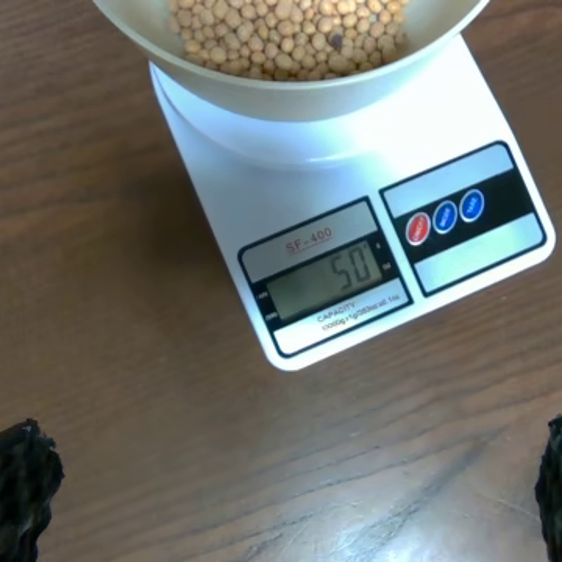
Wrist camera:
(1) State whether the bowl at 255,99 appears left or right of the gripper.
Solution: left
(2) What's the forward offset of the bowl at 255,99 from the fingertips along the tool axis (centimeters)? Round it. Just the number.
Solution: 11
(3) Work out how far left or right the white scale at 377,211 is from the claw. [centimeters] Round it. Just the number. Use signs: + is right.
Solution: +4
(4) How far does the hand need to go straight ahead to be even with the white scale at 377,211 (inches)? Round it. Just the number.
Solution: 6
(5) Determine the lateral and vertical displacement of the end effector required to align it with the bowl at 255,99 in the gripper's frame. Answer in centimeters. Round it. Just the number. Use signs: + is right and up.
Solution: -2, +5
